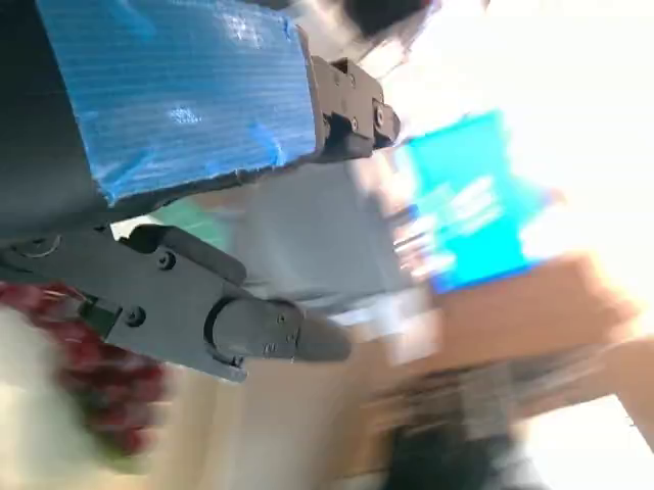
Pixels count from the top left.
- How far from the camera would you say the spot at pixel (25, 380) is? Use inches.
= 10.0
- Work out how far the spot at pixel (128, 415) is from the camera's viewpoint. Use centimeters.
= 29.0
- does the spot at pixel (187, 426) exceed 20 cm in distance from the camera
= Yes
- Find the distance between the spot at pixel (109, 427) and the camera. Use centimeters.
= 28.8
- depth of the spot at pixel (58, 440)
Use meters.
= 0.266
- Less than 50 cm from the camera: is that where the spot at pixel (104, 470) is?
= Yes
